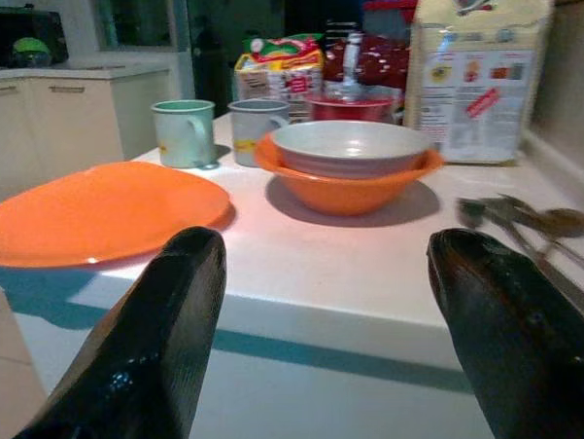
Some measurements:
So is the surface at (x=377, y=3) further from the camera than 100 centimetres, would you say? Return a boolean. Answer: false
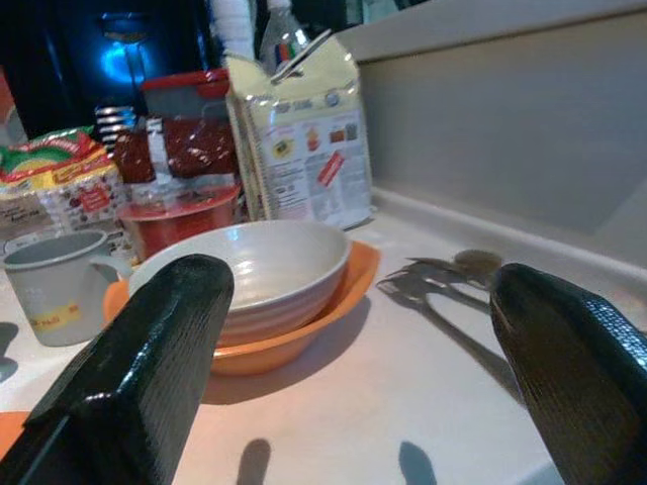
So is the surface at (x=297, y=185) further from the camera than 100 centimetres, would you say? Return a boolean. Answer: false
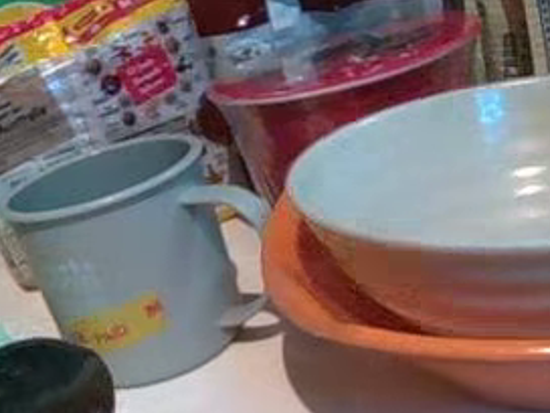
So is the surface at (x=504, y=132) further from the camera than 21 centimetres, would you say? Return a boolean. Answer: true
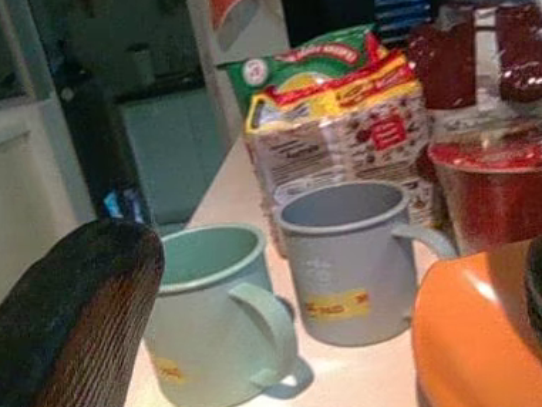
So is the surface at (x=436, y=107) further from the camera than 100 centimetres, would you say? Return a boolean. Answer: false
